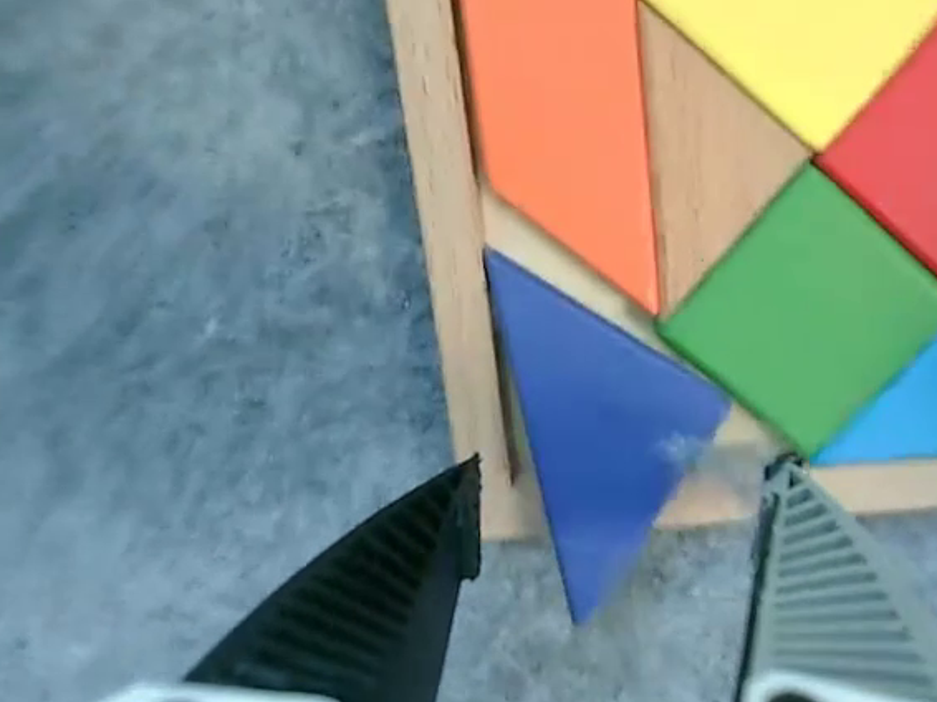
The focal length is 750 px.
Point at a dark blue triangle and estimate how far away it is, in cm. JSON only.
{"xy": [611, 408], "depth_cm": 12.8}
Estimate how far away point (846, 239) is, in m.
0.118
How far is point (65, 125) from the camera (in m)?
0.127
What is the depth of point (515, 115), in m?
0.115
